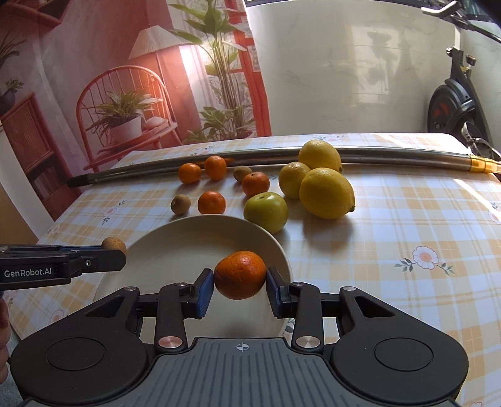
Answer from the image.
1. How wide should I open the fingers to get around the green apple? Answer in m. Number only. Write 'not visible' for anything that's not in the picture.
0.048
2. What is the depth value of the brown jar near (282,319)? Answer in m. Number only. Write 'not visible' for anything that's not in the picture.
not visible
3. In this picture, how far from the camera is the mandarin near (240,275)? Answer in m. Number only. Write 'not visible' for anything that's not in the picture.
0.127
